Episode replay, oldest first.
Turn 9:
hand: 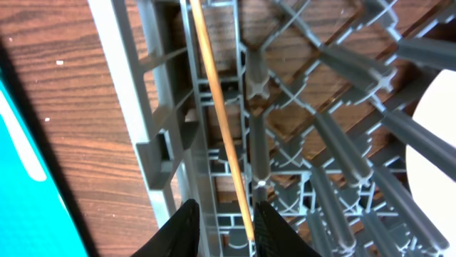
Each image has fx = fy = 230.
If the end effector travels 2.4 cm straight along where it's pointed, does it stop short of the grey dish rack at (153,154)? yes
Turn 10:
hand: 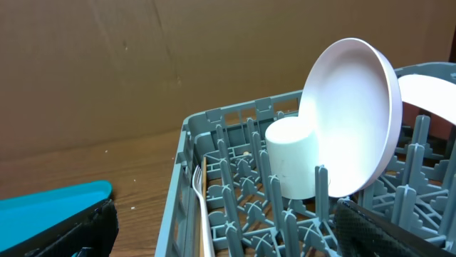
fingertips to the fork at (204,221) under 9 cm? no
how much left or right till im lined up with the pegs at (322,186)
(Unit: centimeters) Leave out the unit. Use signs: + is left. -10.4
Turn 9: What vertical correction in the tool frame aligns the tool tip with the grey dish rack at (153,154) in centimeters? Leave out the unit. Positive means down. -0.5
